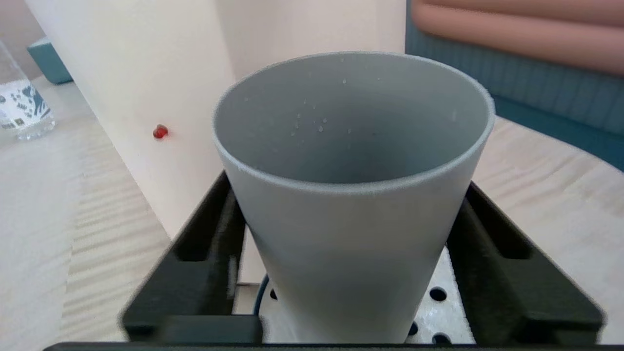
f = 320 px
depth offset the spot at pixel (450, 117) relative to the grey-blue cup at (351, 233) (cm):
2.7
deeper of the spot at pixel (343, 213) and the spot at pixel (93, 80):
spot at pixel (93, 80)
the spot at pixel (330, 213) vs the spot at pixel (192, 243) farther:
spot at pixel (192, 243)
depth to the spot at pixel (91, 272) (cm):
26.8
the spot at pixel (314, 110) depth (from camera) (cm):
12.1
Euclidean the spot at pixel (450, 117)–the spot at pixel (91, 272) (cm):
30.0
